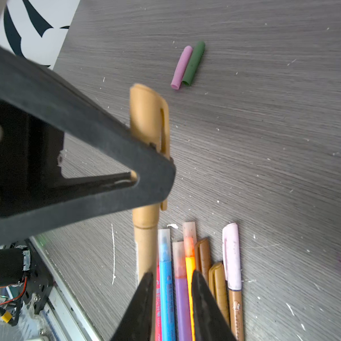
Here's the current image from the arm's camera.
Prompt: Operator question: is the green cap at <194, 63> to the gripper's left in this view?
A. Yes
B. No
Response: B

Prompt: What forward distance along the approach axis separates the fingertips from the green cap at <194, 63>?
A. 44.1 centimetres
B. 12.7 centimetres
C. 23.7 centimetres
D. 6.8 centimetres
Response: C

